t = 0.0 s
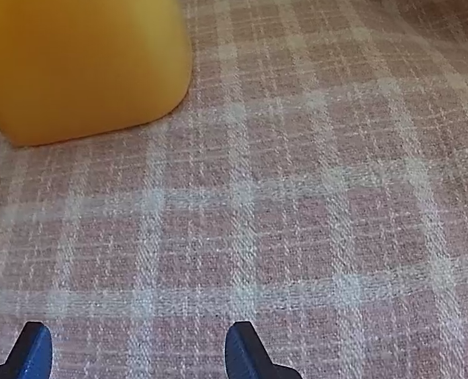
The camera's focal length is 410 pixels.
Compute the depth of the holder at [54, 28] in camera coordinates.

The distance between the lens and the holder at [54, 28] is 14.4 centimetres.

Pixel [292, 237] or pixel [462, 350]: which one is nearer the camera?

The nearer to the camera, of pixel [292, 237] and pixel [462, 350], is pixel [462, 350].

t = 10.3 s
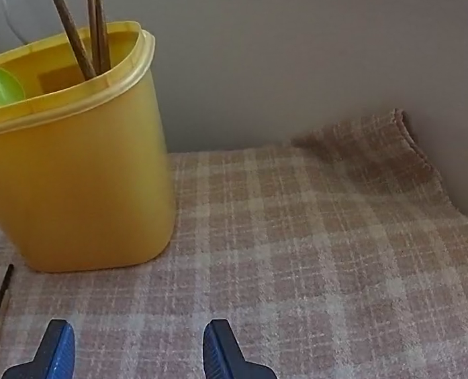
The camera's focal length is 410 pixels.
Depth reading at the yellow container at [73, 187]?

By my estimate, the yellow container at [73, 187] is 21.8 centimetres from the camera.

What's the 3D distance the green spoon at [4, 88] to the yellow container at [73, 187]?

Straight-line distance, the green spoon at [4, 88] to the yellow container at [73, 187]: 11.0 centimetres.

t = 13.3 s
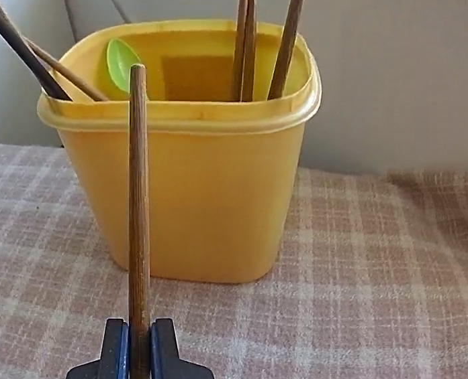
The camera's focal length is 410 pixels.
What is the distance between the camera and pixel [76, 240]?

Pixel [76, 240] appears at a camera distance of 28.9 centimetres.

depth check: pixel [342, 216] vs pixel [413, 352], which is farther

Between pixel [342, 216] and pixel [413, 352], the greater distance from the camera belongs to pixel [342, 216].

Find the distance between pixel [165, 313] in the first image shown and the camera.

Along the camera's viewing axis, pixel [165, 313] in the first image shown is 15.3 centimetres out.

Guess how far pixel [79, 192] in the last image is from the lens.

Along the camera's viewing axis, pixel [79, 192] in the last image is 32.8 centimetres out.

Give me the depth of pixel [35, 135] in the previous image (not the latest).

Pixel [35, 135] in the previous image (not the latest) lies at roughly 18.7 centimetres from the camera.

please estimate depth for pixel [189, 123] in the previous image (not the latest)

The range from the camera to pixel [189, 123] in the previous image (not the latest) is 41.6 centimetres.

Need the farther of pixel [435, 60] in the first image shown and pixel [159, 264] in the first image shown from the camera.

Of the two, pixel [435, 60] in the first image shown and pixel [159, 264] in the first image shown, the farther is pixel [435, 60] in the first image shown.

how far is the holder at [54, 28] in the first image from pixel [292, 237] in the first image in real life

The Euclidean distance from pixel [292, 237] in the first image to the holder at [54, 28] in the first image measures 12.6 centimetres.

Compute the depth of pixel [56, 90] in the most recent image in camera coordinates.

Relative to the camera, pixel [56, 90] in the most recent image sits at a depth of 17.2 centimetres.

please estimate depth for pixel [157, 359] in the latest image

From where the picture was taken, pixel [157, 359] in the latest image is about 9.3 centimetres away.

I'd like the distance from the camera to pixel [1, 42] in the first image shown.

Pixel [1, 42] in the first image shown sits 14.3 centimetres from the camera.

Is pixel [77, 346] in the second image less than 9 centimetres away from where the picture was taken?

No.

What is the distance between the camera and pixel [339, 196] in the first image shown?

Pixel [339, 196] in the first image shown sits 16.8 centimetres from the camera.

